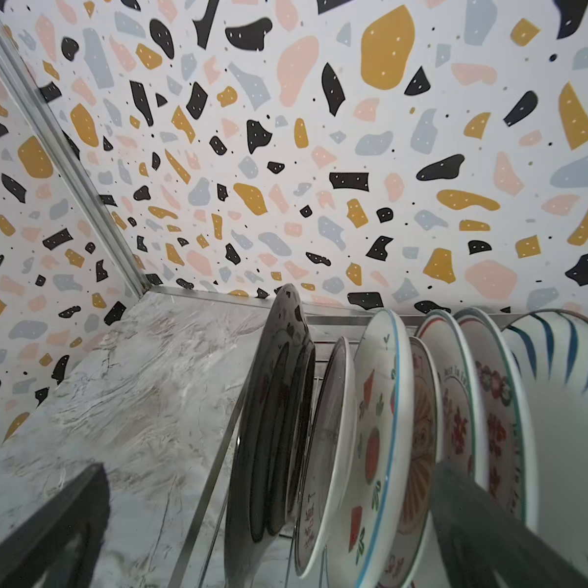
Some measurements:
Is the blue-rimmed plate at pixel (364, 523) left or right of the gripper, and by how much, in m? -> 0.058 to the right
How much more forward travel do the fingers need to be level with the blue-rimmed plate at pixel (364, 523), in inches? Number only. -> 2.2
